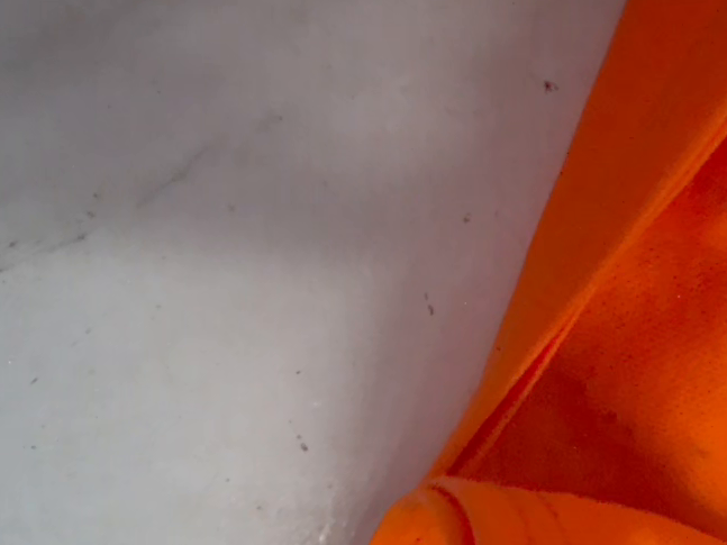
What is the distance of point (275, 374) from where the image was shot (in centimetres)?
16.0

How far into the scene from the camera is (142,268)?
0.523 ft

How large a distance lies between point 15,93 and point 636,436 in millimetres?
128

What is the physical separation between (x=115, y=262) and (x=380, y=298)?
0.163ft

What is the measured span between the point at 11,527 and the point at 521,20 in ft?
0.464

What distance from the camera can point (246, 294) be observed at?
157 mm

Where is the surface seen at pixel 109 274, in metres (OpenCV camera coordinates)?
(-0.046, 0.002, 0.161)

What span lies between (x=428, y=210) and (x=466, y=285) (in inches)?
0.61

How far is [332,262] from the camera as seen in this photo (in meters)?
0.154

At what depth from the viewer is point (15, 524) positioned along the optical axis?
175 millimetres

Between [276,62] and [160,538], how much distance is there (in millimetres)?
96

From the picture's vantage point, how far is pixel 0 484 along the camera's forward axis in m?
0.174

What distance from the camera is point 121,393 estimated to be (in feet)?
0.543

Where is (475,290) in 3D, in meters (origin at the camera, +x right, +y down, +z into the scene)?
(0.023, 0.004, 0.150)

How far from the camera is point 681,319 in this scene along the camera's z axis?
136 millimetres

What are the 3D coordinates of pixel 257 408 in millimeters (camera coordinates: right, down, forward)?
(-20, 27, 162)

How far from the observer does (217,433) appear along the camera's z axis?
0.540 feet
